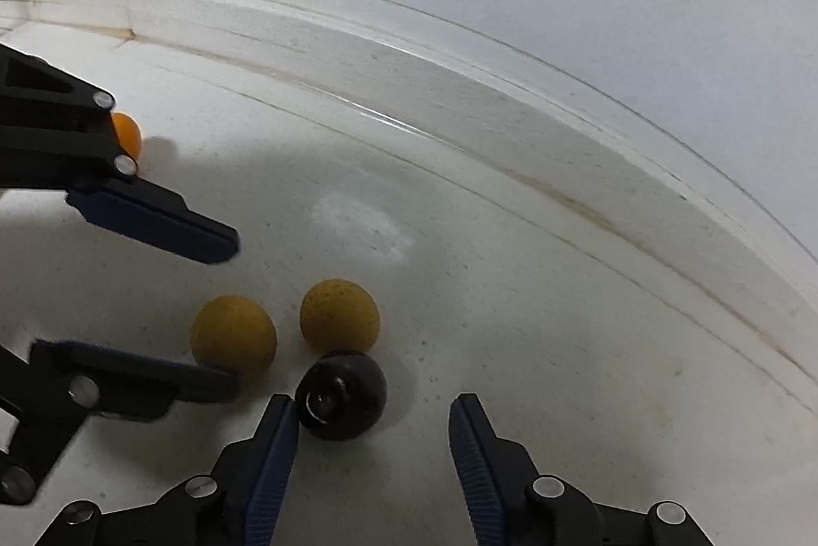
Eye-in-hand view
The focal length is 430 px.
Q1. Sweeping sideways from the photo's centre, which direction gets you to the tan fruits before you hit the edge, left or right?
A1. left

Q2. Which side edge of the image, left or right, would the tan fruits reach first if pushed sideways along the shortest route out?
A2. left

